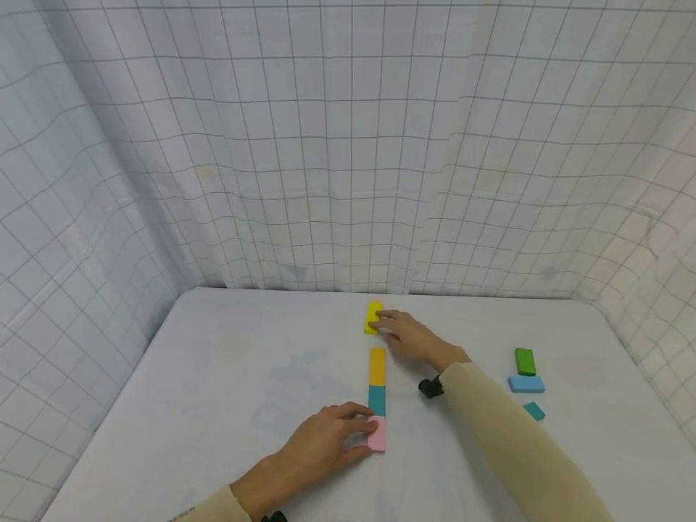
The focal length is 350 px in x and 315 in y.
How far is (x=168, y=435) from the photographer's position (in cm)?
58.1

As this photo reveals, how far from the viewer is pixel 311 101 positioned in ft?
1.817

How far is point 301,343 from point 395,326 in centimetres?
20.3

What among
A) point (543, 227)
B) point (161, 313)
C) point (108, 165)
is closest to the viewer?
point (108, 165)

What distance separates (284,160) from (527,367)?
2.089ft

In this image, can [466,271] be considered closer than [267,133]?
No

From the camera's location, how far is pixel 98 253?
571 millimetres

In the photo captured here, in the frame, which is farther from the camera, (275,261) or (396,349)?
(275,261)

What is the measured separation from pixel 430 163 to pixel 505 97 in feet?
0.515

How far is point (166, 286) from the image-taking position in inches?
31.85

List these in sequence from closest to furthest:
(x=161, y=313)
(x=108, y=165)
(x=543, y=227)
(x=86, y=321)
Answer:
(x=86, y=321), (x=108, y=165), (x=543, y=227), (x=161, y=313)

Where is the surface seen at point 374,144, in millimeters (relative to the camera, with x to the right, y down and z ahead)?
(45, -225, 605)

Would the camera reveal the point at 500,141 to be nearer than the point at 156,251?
Yes

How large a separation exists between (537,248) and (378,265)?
13.54 inches

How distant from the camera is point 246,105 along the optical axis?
55.6 cm

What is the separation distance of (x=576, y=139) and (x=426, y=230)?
0.306 metres

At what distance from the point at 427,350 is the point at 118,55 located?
27.52 inches

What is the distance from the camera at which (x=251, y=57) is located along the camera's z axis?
50.8 cm

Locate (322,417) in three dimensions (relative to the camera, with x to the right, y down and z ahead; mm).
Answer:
(-39, 266, 530)

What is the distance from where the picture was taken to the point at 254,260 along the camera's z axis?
81.1 centimetres

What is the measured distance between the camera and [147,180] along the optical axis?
25.20 inches

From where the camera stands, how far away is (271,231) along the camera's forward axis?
0.740 m

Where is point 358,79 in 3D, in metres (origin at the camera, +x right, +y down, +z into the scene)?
(0.016, -0.309, 0.534)
